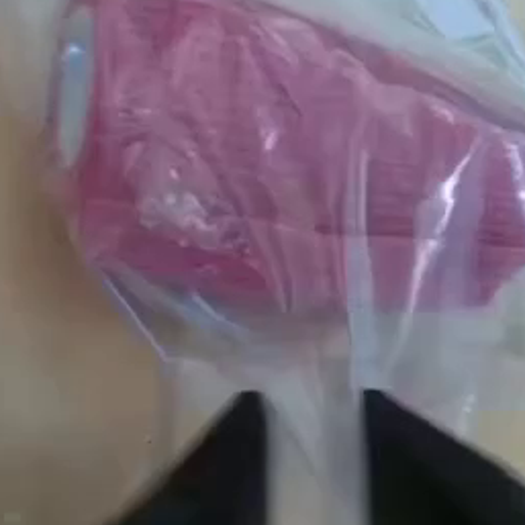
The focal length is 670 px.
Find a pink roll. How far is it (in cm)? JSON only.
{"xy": [301, 180], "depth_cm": 10.9}
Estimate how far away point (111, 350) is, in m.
0.126
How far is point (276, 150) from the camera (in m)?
0.107
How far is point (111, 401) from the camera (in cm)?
12.5
